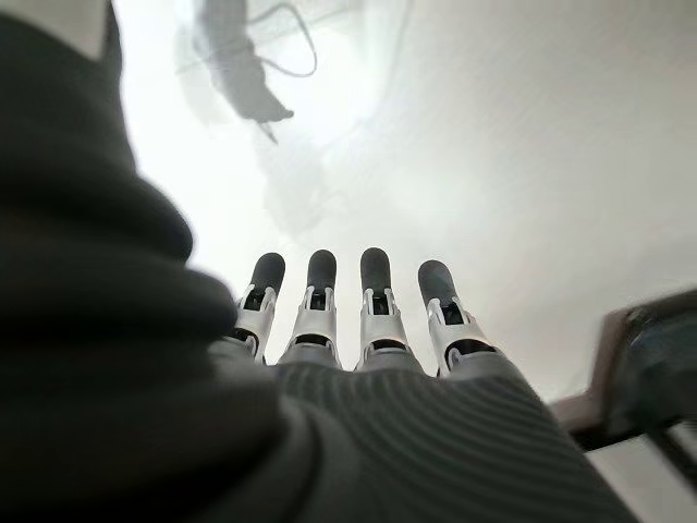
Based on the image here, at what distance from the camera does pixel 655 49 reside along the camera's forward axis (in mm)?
618

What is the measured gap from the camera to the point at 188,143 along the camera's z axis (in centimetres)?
57.6

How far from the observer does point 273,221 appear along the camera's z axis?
64.4cm

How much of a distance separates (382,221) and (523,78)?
1.122 ft

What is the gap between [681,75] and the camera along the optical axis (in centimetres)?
64.5

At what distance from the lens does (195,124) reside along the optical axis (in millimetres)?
567

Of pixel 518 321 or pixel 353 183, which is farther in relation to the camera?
pixel 518 321

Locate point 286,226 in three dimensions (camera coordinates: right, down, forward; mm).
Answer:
(-75, -29, 651)

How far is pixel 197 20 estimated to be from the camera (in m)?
0.513

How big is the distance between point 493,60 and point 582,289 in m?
0.569

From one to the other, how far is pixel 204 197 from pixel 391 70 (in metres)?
0.388

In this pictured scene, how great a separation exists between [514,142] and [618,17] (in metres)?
0.243

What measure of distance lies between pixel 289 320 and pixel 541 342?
63.0 cm

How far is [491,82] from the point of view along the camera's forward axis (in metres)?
0.602

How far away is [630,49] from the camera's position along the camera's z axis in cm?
61.3

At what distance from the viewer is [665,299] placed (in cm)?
86.5

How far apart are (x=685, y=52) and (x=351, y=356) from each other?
0.866 metres

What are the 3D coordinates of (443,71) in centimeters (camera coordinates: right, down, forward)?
(19.9, -28.6, 58.4)

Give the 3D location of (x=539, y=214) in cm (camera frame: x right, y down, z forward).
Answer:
(44.3, -5.6, 72.0)

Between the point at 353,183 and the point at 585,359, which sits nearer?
the point at 353,183

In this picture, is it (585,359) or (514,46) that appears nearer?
(514,46)
